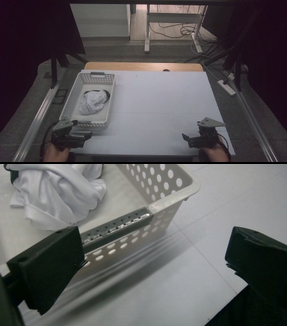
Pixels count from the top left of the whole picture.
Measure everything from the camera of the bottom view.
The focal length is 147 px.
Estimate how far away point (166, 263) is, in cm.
18.6
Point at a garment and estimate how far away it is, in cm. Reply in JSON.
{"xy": [58, 191], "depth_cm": 15.9}
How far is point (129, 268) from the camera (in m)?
0.18
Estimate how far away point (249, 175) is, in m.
0.30
